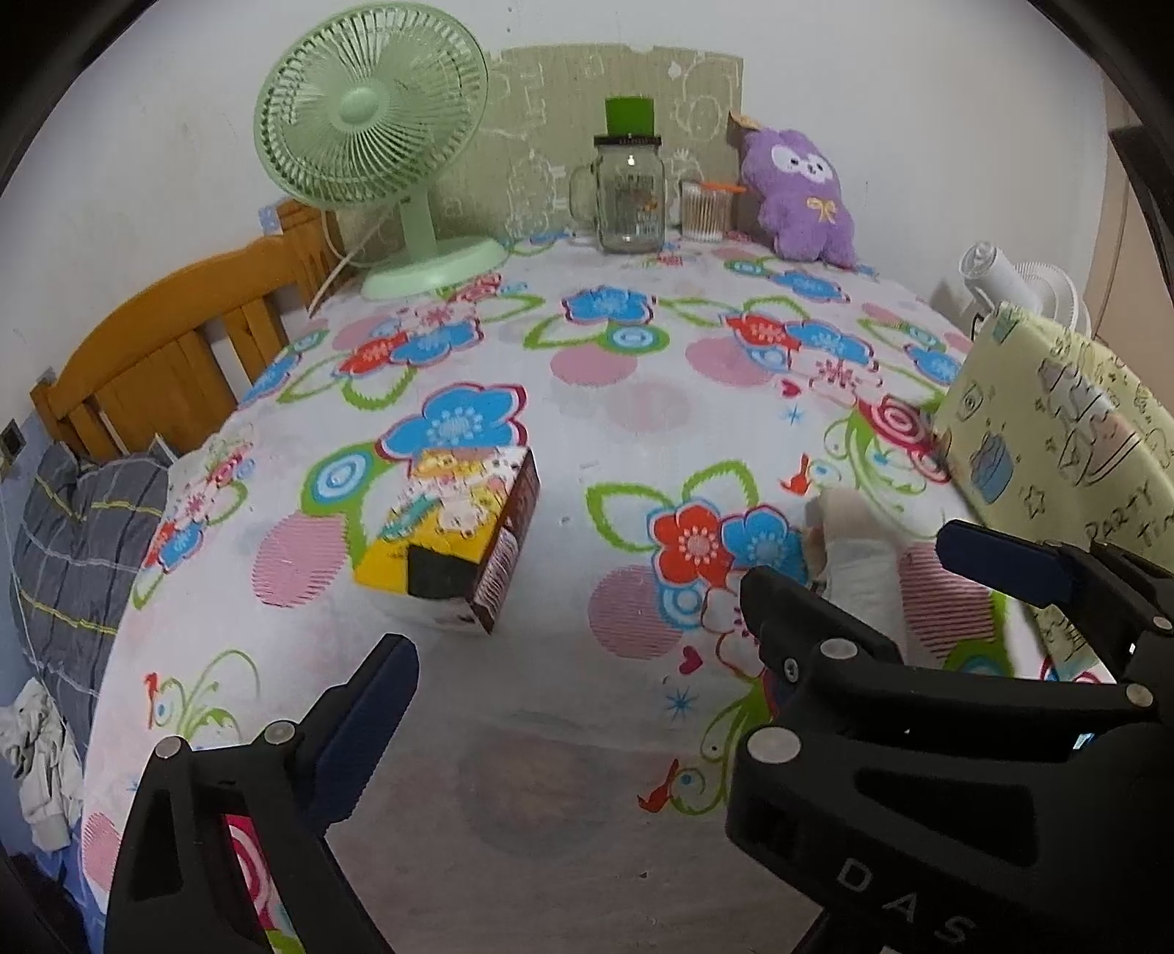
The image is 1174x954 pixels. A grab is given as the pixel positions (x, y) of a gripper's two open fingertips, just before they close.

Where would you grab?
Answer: [[369, 537], [579, 495]]

